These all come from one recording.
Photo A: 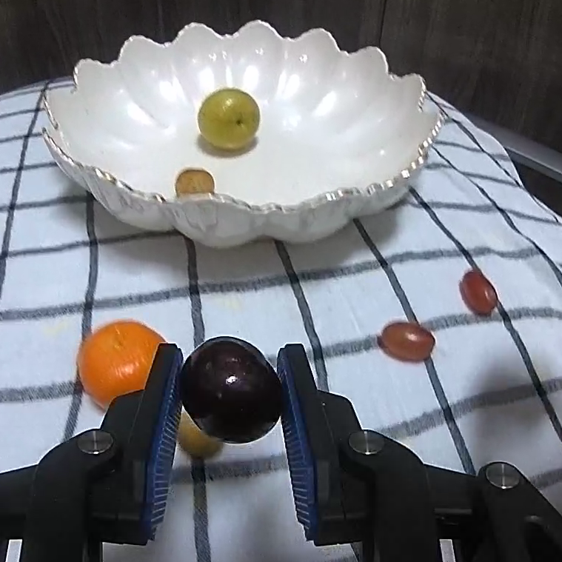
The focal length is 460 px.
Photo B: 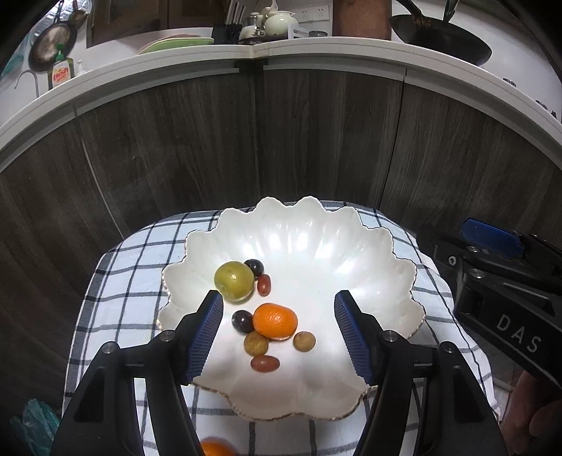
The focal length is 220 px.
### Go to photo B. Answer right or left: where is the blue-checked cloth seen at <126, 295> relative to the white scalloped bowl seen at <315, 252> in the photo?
left

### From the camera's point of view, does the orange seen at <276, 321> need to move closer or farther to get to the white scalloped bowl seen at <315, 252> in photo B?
farther

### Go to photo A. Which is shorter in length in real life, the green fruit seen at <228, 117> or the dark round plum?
the dark round plum

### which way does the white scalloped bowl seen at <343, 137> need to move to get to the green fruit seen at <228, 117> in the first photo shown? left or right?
left

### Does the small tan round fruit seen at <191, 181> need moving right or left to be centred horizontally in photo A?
right

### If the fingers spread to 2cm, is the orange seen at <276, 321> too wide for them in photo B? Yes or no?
yes

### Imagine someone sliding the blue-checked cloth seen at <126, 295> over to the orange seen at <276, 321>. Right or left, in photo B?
right

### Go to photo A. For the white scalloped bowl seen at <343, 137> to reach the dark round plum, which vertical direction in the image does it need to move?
down

